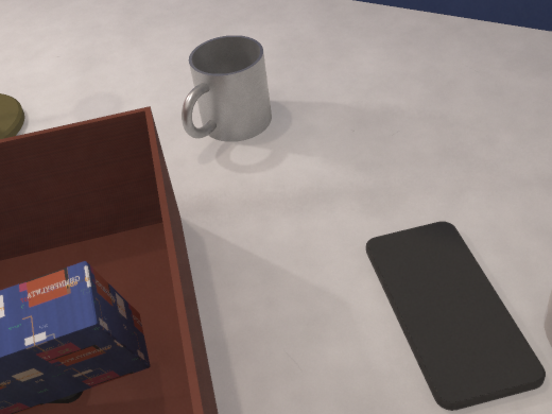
Going straight from the phone at pixel column 452, row 317 to the mug at pixel column 228, row 95 covers 286 mm.
The estimated depth of the mug at pixel column 228, row 95 from the camera is 617 mm.
In the real scene, pixel column 140, row 200 and pixel column 1, row 222 are separated by 113 mm, point to point.
Measured from the camera, pixel column 1, row 222 is 538 mm away.
Going straight from pixel column 109, row 35 to pixel column 487, row 356 covers 614 mm.
The phone at pixel column 452, row 317 has a depth from the camera of 474 mm.
